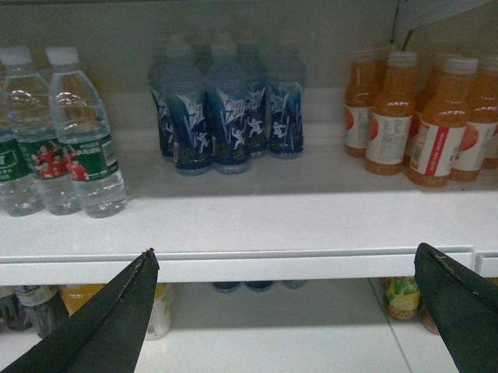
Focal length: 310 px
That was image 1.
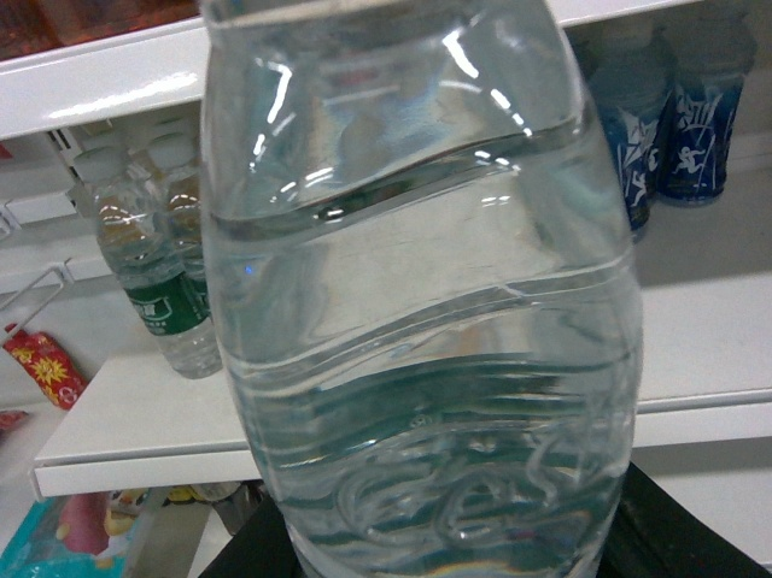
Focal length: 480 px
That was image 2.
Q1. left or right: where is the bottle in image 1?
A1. Left.

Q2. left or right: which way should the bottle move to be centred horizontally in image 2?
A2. Right.

